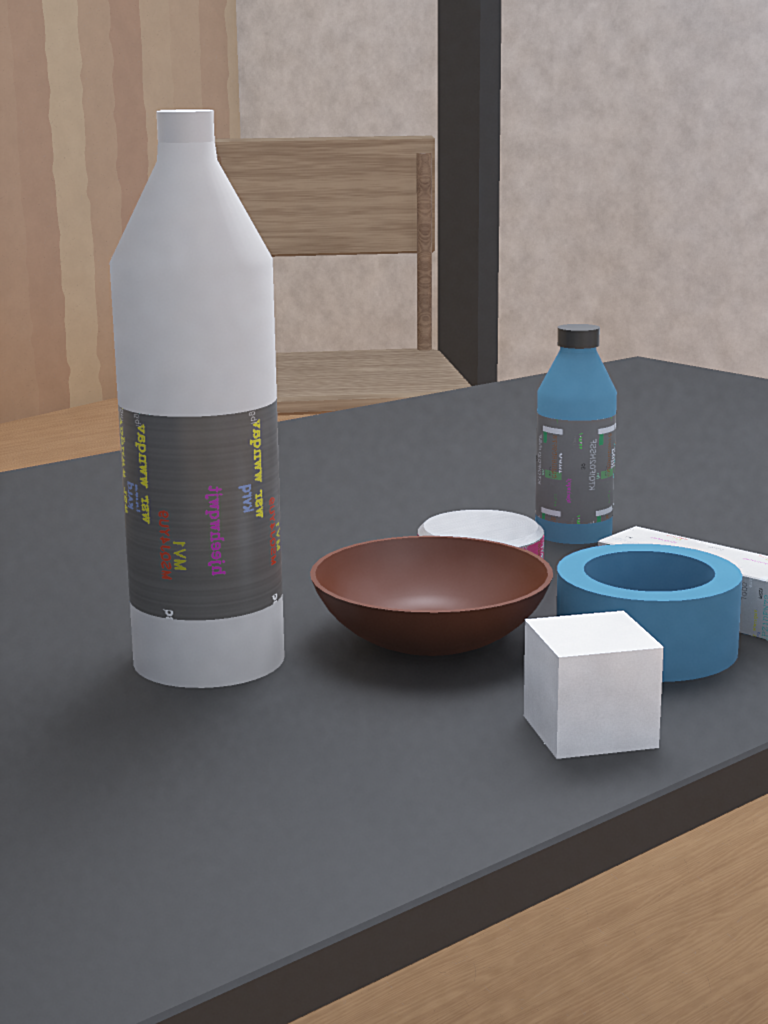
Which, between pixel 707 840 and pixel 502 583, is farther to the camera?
pixel 707 840

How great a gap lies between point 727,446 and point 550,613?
0.484m

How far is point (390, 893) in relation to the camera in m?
0.638

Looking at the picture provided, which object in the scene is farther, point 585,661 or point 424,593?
point 424,593

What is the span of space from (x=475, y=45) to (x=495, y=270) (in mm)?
522

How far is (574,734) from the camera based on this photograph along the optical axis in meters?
0.760

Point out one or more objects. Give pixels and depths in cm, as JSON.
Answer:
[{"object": "cube", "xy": [592, 684], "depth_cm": 75.4}]

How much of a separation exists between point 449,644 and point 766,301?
3.314m

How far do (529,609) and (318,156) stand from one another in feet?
6.571

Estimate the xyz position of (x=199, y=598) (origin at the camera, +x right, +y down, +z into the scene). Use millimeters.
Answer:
(-101, 48, 839)

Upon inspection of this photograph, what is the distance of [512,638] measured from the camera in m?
0.923

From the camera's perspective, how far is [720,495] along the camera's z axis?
1226mm

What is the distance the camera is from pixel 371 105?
15.147 ft

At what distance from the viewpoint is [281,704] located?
2.723ft

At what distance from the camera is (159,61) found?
4.640 metres

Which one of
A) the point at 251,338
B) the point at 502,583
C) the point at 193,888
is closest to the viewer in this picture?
the point at 193,888

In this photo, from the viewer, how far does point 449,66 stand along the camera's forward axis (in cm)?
358.9

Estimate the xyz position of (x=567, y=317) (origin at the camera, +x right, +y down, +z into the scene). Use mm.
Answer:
(524, -556, 4360)
